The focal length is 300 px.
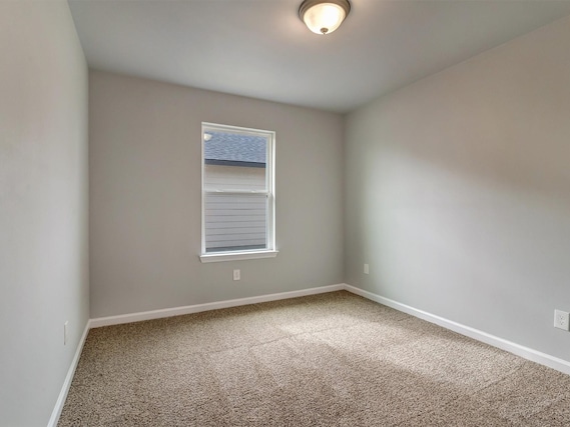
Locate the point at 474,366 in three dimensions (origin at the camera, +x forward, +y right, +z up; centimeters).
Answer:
(212, 134, -109)

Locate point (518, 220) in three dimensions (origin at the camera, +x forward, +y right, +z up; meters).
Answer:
(2.28, 1.78, -0.05)

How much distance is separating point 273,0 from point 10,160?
65.7 inches

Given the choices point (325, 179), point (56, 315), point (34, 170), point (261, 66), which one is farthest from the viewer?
point (325, 179)

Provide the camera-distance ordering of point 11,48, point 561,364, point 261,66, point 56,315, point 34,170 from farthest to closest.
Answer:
point 261,66
point 561,364
point 56,315
point 34,170
point 11,48

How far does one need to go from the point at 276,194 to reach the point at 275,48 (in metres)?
1.68

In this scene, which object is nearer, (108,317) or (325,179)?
(108,317)

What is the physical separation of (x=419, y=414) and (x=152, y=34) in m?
3.03

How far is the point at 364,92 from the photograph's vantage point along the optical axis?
132 inches

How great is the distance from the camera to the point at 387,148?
344 cm

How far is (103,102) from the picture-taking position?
2.85m

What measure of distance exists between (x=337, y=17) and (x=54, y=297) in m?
2.34

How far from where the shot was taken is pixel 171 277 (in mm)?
3150

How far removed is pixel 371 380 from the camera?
6.42 ft

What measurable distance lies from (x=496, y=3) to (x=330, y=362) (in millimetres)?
2630

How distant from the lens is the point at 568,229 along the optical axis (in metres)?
2.02

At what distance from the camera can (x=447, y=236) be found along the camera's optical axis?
281 centimetres

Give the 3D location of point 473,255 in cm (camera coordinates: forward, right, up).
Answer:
(259, 163, -36)

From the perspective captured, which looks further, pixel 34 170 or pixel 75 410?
pixel 75 410

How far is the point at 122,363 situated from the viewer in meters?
2.18

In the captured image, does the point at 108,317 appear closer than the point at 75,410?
No

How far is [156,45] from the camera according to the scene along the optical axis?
7.86ft

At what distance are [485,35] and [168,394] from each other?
3.29 meters
